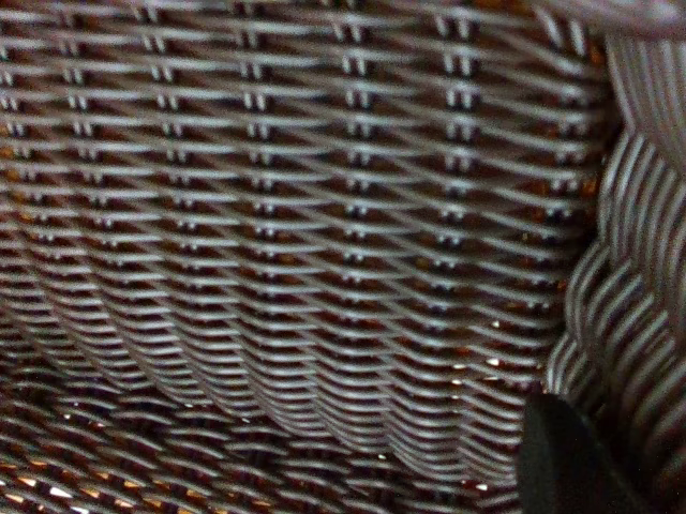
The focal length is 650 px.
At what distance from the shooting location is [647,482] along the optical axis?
4.45 inches

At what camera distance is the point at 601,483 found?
9.2cm

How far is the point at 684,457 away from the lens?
0.342 ft

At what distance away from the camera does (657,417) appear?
112mm

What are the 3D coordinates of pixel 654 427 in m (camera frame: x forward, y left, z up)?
(0.112, -0.054, -0.028)

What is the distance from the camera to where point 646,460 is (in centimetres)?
11.4

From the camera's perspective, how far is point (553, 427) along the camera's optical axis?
0.352 ft

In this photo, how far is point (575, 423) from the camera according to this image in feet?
0.357

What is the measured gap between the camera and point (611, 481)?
0.093 m

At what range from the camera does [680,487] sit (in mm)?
106
